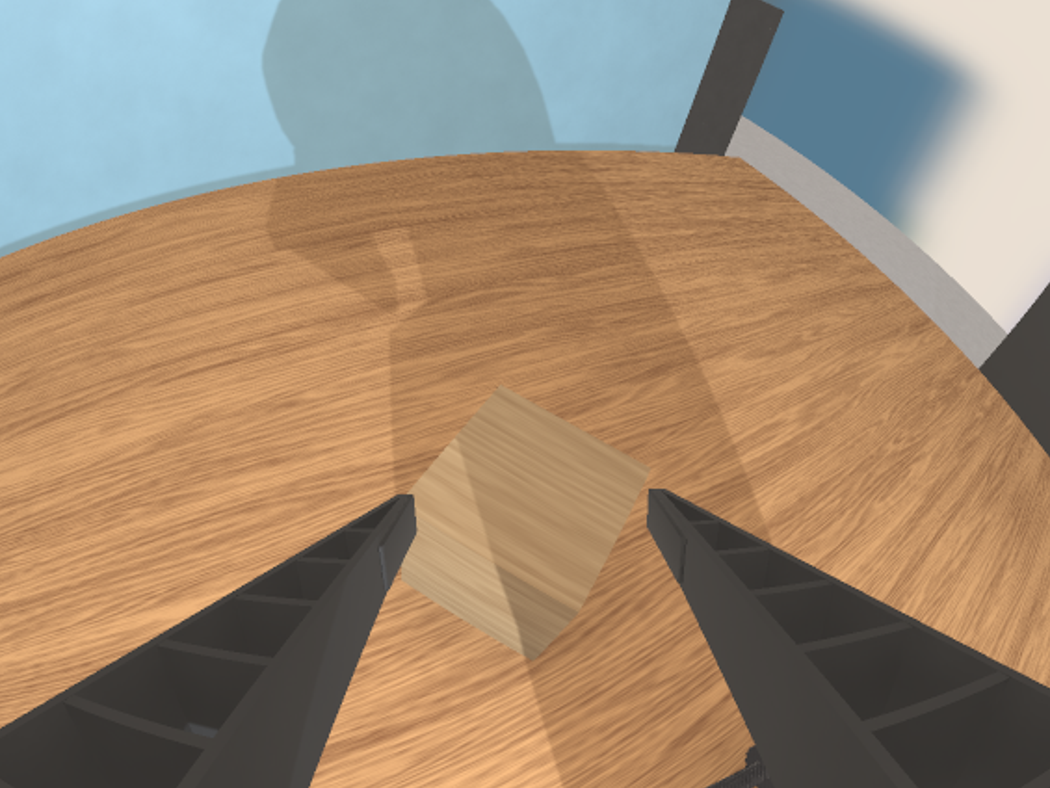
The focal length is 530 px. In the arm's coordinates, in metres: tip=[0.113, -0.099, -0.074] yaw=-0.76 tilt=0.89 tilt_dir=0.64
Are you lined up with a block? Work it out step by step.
Block: at (519, 521)
Where the gripper would land if lowered straight down: (515, 550)
Error right in the picture ~ 0.001 m
Error up in the picture ~ 0.011 m
Picture right, in the arm's axes = (cos(yaw), sin(yaw)) = (cos(-0.76), sin(-0.76)) = (0.725, -0.689)
Picture up, in the arm's axes = (-sin(yaw), cos(yaw)) = (0.689, 0.725)
Move = error right * picture right + error up * picture up = 0.001 * (0.725, -0.689) + 0.011 * (0.689, 0.725) = (0.008, 0.007) m
New position = tip + move = (0.113, -0.099) + (0.008, 0.007) = (0.121, -0.092) m
Distance to move = sqrt(0.008**2 + 0.007**2) = 0.011 m
Lined up (within 0.02 m)? 0.011 < 0.02, so yes
